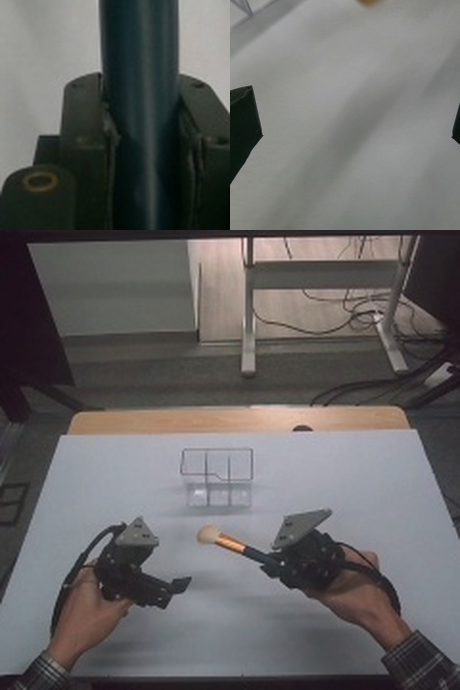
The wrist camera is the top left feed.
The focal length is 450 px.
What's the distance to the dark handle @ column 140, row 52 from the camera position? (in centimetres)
Around 8.8 cm.

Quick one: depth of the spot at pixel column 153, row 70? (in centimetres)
8.8 cm from the camera.

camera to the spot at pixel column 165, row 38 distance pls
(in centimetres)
Looks like 9.0 cm.

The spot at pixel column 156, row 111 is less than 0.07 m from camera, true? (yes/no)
no

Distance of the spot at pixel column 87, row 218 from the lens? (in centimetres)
I'd say 7.9 cm.

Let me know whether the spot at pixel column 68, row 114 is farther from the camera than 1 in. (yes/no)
yes

